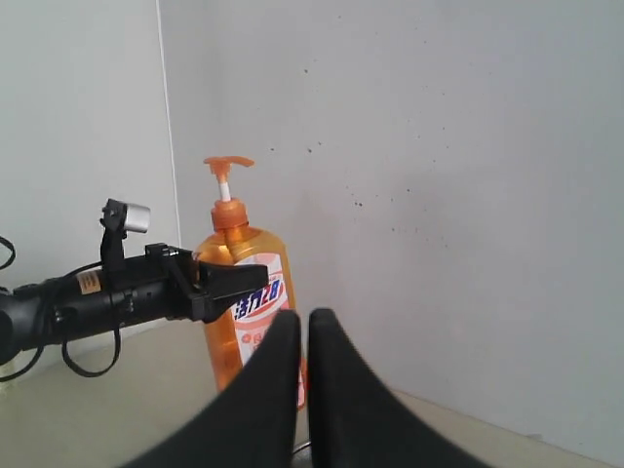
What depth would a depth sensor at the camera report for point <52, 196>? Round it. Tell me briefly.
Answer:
Approximately 92 centimeters.
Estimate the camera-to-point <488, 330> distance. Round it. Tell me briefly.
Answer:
That's 71 centimeters.
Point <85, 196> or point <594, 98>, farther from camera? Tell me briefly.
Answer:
Point <85, 196>, I'd say.
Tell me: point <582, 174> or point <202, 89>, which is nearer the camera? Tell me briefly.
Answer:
It looks like point <582, 174> is nearer.
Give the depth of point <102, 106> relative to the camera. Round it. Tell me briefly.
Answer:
Depth: 98 centimeters.
